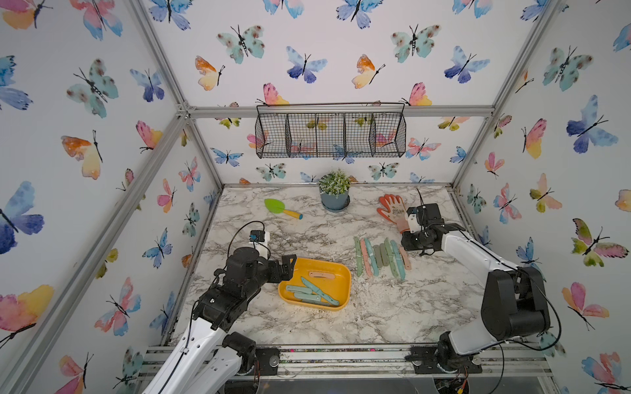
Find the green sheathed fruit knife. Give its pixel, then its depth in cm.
(357, 239), 103.7 cm
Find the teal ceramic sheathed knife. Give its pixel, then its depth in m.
(369, 249), 1.002 m
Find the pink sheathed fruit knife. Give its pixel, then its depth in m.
(363, 248), 1.002 m
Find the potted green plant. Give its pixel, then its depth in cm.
(334, 186), 101.2 cm
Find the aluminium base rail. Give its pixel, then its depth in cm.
(294, 362), 76.4 cm
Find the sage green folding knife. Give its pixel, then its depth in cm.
(376, 250), 100.1 cm
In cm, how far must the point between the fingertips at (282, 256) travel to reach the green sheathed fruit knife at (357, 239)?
38.7
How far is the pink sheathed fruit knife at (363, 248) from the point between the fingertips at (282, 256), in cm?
37.9
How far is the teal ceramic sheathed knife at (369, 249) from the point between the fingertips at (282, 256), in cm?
39.6
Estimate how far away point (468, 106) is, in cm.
96.0
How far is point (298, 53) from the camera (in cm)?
82.6
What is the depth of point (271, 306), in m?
0.867
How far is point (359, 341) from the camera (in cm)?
79.1
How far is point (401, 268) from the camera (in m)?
0.953
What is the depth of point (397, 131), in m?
0.996
